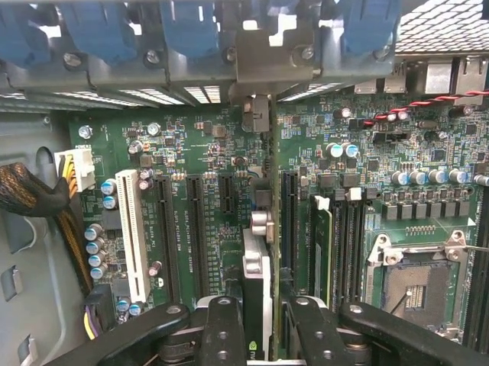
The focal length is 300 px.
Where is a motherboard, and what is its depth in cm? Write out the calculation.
Pixel: (377, 198)
Endpoints: (81, 198), (478, 221)
Span in the image = sqrt((478 - 81)^2 + (221 - 198)^2) = 398 px
Actual span ≈ 27.7 cm
Distance = focal length * actual span / span in the image = 300 * 27.7 / 398 = 20.9 cm
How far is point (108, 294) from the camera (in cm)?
20.1
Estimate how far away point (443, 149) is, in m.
0.20
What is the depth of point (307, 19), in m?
0.08
